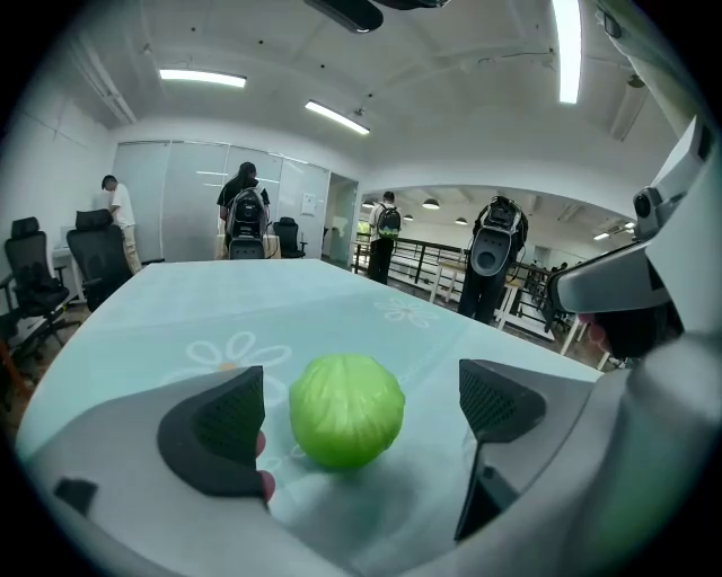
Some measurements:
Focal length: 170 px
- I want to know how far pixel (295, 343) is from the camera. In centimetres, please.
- 23.1 centimetres
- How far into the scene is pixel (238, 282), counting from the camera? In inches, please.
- 16.0 inches
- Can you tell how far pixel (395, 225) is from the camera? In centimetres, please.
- 232.3 centimetres
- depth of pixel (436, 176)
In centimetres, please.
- 259.2 centimetres
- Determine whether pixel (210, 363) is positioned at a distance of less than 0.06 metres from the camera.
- no
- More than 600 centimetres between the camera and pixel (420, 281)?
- no
